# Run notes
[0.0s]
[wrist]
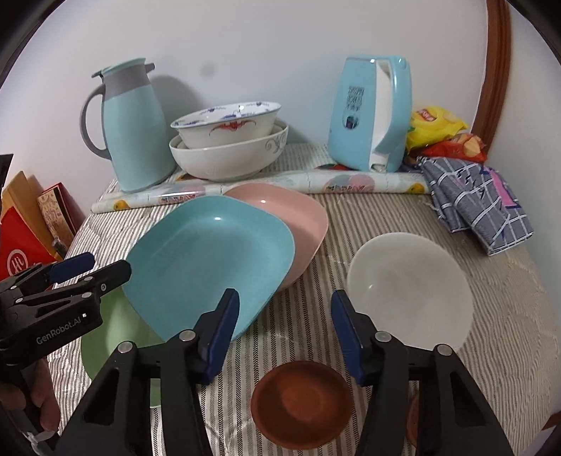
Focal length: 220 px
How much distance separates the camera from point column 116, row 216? 299 mm
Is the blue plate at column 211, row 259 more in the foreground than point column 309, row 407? No
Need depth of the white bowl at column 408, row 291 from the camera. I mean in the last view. 199 mm
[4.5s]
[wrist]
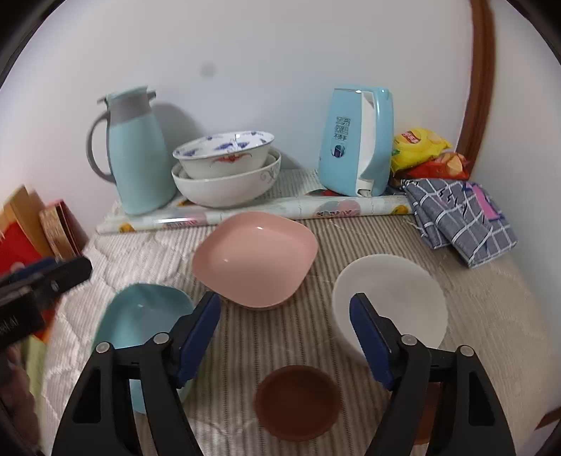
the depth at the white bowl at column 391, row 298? 216 mm
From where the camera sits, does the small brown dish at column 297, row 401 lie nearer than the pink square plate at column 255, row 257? Yes
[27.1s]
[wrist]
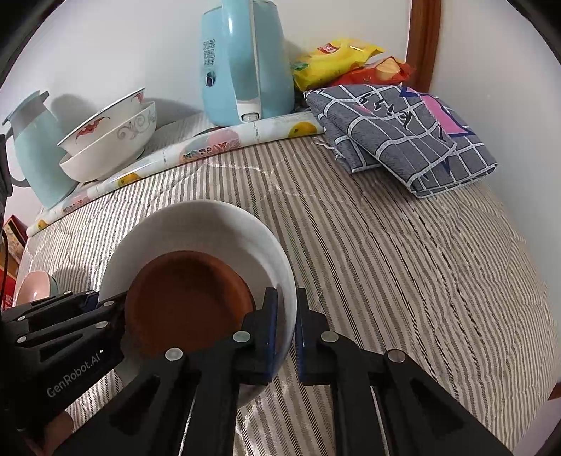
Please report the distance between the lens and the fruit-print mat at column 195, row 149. 248 mm
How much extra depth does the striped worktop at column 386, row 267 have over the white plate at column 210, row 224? 27 mm
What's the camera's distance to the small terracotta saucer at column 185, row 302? 115 mm
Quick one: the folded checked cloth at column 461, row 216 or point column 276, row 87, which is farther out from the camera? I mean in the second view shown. Point column 276, row 87
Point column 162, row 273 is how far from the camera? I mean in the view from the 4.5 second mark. 271 mm
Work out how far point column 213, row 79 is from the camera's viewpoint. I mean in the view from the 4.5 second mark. 349 mm
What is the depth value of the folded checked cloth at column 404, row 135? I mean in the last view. 207 mm
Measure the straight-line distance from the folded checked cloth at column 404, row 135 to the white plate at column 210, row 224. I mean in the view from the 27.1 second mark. 228 mm
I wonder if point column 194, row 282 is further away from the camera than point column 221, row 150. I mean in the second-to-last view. No
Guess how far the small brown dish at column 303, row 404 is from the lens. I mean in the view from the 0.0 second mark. 130 mm
